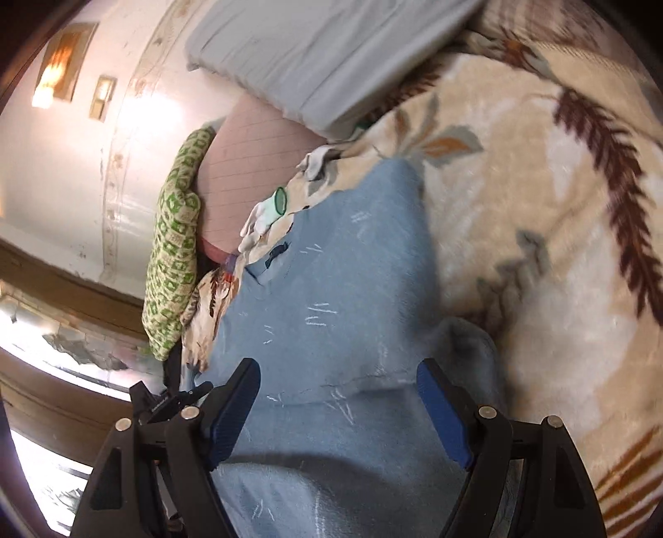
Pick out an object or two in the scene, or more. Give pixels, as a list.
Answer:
- blanket (539, 248)

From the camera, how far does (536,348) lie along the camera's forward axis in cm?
11.0

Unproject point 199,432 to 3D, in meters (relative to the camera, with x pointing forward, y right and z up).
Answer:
(0.063, -0.043, -0.045)

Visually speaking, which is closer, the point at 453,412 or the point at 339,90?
the point at 453,412

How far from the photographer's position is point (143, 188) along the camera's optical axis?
706mm

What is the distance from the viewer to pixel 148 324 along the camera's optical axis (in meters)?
0.66

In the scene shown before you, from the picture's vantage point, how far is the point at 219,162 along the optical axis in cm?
44.1

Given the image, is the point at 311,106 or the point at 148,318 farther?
the point at 148,318

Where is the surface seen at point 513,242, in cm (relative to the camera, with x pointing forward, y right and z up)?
(13.5, 11.5, 3.2)

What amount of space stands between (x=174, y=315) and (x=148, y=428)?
0.75 metres

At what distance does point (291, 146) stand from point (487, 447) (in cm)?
48.5

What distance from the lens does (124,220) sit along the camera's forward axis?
0.80m

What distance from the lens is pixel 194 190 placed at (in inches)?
19.60

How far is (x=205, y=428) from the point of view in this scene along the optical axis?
63 millimetres

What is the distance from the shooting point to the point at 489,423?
62 mm

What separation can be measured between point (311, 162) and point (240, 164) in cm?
21.4

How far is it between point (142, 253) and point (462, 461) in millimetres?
1370

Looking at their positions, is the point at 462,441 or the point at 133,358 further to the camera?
the point at 133,358
